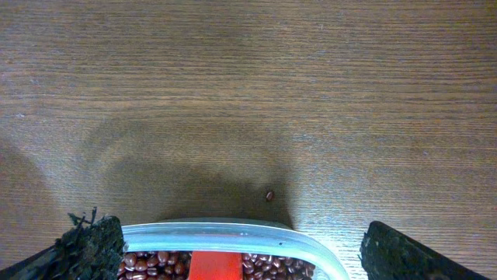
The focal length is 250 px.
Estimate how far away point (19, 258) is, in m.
0.209
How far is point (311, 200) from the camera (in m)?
0.201
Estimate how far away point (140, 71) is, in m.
0.197
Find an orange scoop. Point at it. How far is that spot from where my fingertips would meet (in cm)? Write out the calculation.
Where the fingertips would meet: pixel (245, 232), depth: about 9.5 cm
Orange scoop: pixel (214, 265), depth: about 14.8 cm
Ahead = object depth - fingertip depth = 14.8 - 9.5 = 5.3 cm
Right of the fingertips: about -1.8 cm
Down from the fingertips: about 4.0 cm
Straight-line distance = sqrt(ahead^2 + right^2 + down^2) = sqrt(5.3^2 + (-1.8)^2 + 4.0^2) = 6.9 cm
